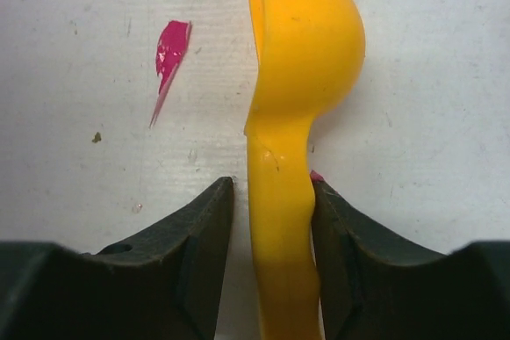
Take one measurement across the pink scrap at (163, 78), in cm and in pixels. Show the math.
Actual size ≈ 5.3 cm
Edges: (153, 124), (178, 21)
Size in pixels = √((178 - 153)² + (124 - 21)²) = 106 px
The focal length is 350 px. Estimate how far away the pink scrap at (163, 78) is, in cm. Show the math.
Distance = focal length × actual size / size in pixels = 350 × 5.3 / 106 = 17.5 cm
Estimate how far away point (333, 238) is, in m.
0.098
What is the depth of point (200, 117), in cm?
15.9
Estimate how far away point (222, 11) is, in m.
0.172
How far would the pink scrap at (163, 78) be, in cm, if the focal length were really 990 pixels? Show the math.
Distance = focal length × actual size / size in pixels = 990 × 5.3 / 106 = 49.5 cm
